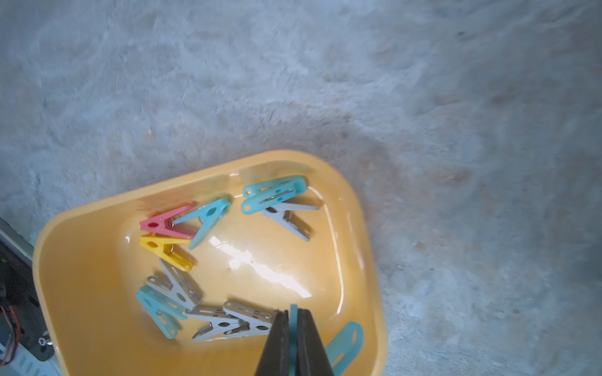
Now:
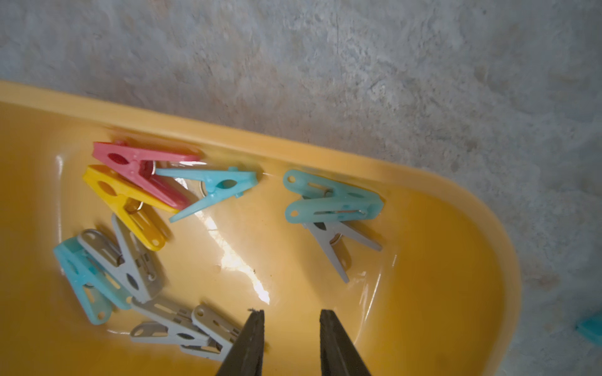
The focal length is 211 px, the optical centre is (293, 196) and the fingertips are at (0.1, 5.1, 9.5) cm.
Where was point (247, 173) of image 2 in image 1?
[220, 200]
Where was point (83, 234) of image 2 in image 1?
[148, 279]
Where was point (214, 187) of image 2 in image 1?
[205, 216]
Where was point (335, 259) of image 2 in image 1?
[292, 228]
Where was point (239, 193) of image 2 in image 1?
[221, 214]
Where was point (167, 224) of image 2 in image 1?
[190, 253]
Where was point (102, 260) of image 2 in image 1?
[162, 290]
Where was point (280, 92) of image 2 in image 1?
[224, 148]
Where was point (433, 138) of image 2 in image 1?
[320, 126]
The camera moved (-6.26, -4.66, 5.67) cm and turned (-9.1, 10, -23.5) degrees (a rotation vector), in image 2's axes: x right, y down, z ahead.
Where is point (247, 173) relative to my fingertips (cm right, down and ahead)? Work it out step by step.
In image 1: (220, 200)
Lens distortion: small
With the camera's turn undone = (220, 200) rotated by (9.1, -10, 23.5) degrees = (187, 125)
Parallax in x = 187 − 247 = -60 px
Pixels from centre = 187 − 293 = -106 px
Depth = (focal length × move right − pixels from centre × move ahead) / parallax = (211 × (-6.26) − (-106) × 5.67) / (-60) = (-1320.86 − (-601.02)) / (-60) = -719.84 / (-60) = 12.0 cm
Right of the camera = (x − centre x) × depth / focal length = (247 − 293) × 12.0 / 211 = -2.6 cm
Down from the camera = (y − centre y) × depth / focal length = (173 − 196) × 12.0 / 211 = -1.3 cm
From the fingertips = (right, down, depth) − fingertips = (-2.6, -1.3, 12.0) − (0.1, 5.1, 9.5) = (-2.7, -6.4, 2.5) cm
If I closed now, would that point be between the fingertips? no
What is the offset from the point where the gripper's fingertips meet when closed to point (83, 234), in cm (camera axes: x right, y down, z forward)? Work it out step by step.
In image 1: (148, 279)
Lens distortion: small
With the camera's turn undone = (148, 279) rotated by (9.1, -10, 23.5) degrees = (73, 173)
Parallax in y = 173 − 234 = -61 px
Pixels from centre = 173 − 196 = -23 px
Depth = (focal length × move down − pixels from centre × move ahead) / parallax = (211 × (-4.66) − (-23) × 5.67) / (-61) = (-983.26 − (-130.41)) / (-61) = -852.85 / (-61) = 14.0 cm
Right of the camera ≈ -13.9 cm
Down from the camera ≈ 2.3 cm
From the fingertips = (right, down, depth) − fingertips = (-13.9, 2.3, 14.0) − (0.1, 5.1, 9.5) = (-14.0, -2.8, 4.5) cm
If I closed now, would that point be between the fingertips? no
